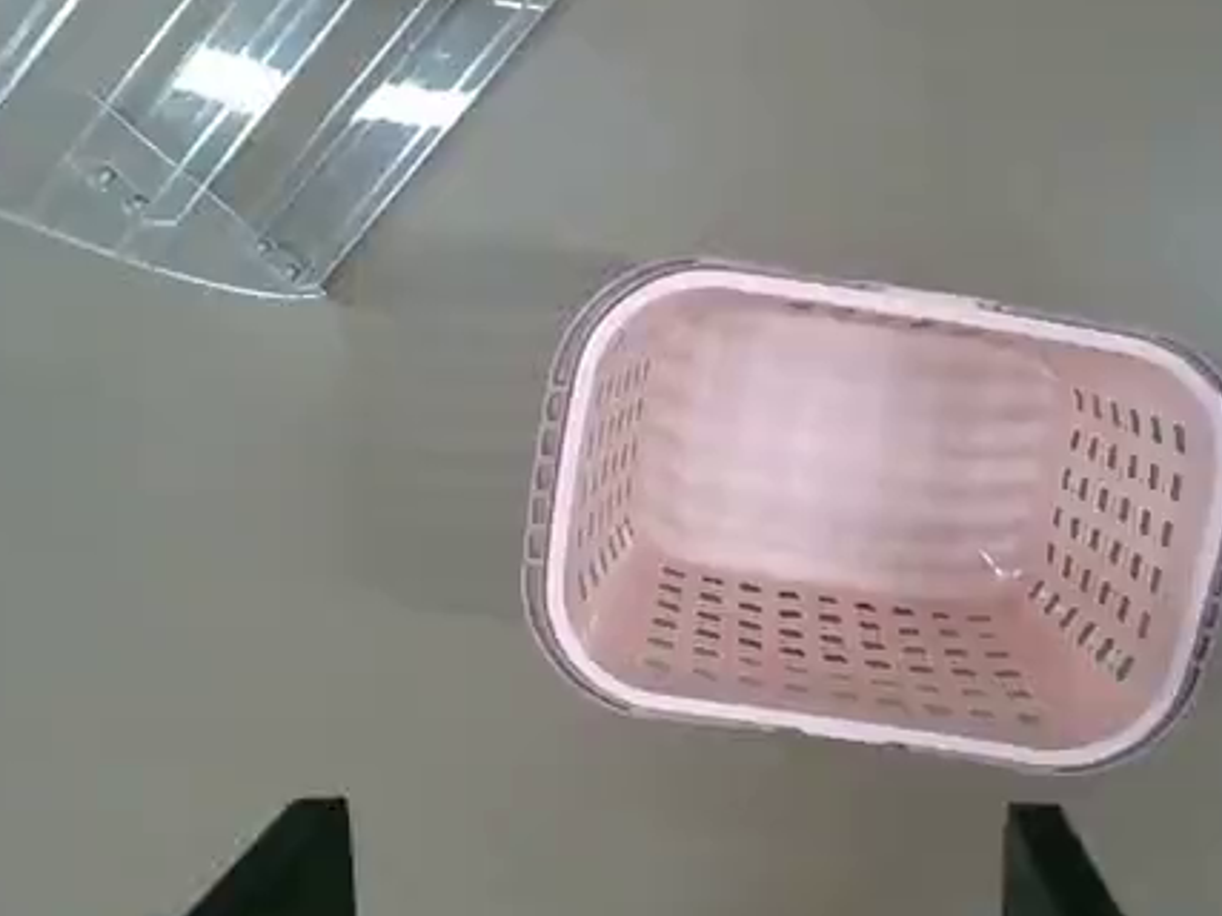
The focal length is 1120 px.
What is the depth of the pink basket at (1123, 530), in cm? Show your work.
Physical size ≈ 20.2 cm
Edge pixels: (853, 743), (918, 290)
Apparent size = √((918 - 853)² + (743 - 290)²) = 458 px
Distance = focal length × physical size / apparent size = 1120 × 20.2 / 458 = 49.4 cm
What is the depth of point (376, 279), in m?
0.62
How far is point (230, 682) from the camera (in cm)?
66.2
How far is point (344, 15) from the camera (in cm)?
58.9
